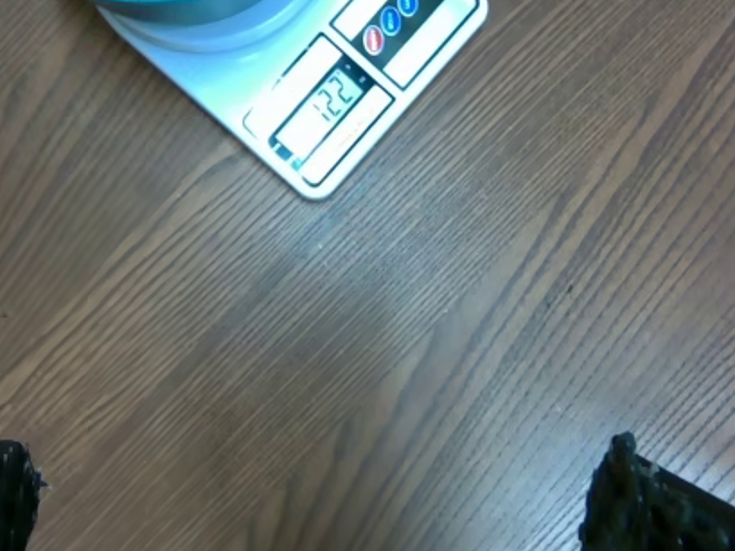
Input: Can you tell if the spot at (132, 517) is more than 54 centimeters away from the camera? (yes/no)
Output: no
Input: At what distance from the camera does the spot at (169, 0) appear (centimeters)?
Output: 24.2 centimeters
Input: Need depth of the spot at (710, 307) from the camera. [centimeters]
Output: 34.3 centimeters
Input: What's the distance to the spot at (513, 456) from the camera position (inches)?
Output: 13.2 inches
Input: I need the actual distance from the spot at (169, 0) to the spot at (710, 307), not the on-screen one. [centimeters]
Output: 32.5 centimeters
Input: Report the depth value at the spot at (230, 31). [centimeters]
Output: 29.7 centimeters
